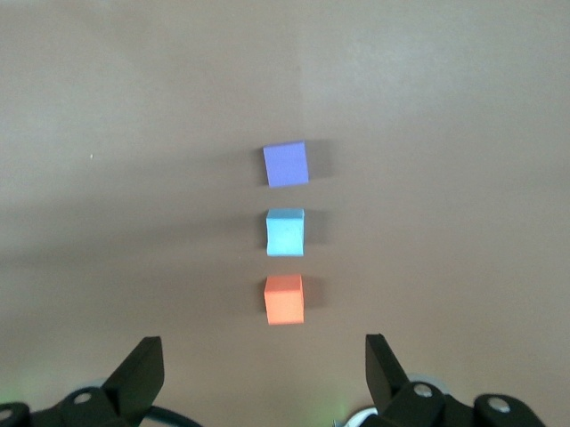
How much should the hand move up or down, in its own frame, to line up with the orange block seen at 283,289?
down: 11.7cm
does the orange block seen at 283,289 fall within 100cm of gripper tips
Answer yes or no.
yes
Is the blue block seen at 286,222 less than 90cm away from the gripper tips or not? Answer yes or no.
yes
